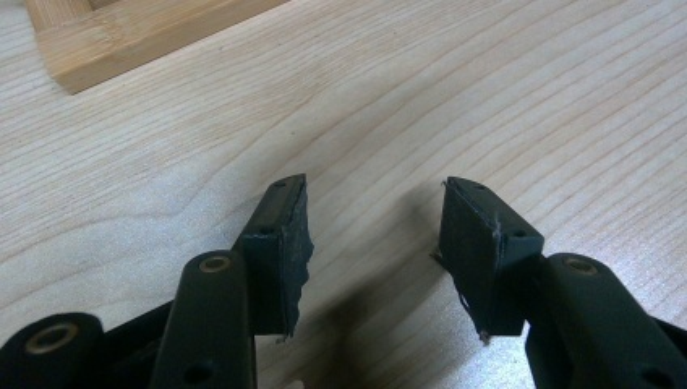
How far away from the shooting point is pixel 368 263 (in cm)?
10.8

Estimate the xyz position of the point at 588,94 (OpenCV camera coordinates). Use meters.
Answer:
(0.090, -0.037, 0.128)

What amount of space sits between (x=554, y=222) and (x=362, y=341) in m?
0.072

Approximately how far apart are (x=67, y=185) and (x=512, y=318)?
0.136 meters

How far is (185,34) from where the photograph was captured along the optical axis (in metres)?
0.127

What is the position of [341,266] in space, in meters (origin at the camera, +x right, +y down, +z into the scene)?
(-0.001, 0.022, 0.108)

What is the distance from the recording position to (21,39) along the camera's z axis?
131 millimetres

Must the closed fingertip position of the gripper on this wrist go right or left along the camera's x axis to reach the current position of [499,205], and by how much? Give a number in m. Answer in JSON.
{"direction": "right", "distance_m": 0.025}

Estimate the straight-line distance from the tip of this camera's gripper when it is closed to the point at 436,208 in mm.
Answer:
21

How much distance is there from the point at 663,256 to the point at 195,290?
0.441 ft

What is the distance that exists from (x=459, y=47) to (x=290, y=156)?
7.7cm

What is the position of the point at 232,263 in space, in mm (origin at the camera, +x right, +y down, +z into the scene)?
(-22, 13, 69)

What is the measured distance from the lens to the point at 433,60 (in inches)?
5.18

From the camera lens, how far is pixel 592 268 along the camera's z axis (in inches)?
2.59

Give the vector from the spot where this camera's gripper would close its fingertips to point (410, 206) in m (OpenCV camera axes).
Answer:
(0.012, -0.004, 0.000)

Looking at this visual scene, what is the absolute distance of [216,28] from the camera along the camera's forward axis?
0.433ft

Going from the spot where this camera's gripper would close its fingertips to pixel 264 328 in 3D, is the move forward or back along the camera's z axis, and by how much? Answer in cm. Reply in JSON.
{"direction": "back", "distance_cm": 3.8}

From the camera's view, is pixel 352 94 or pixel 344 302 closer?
pixel 344 302

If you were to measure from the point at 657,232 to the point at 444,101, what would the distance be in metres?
0.080

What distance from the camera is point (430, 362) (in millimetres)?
99

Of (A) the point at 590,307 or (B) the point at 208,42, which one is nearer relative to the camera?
(A) the point at 590,307

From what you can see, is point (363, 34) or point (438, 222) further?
point (363, 34)

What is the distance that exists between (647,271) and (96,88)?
19.3 cm

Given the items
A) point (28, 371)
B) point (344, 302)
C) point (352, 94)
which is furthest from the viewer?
point (352, 94)

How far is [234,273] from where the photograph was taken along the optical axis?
2.62 inches

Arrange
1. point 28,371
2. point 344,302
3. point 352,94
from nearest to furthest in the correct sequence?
point 28,371 → point 344,302 → point 352,94

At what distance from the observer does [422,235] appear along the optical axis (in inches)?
4.36
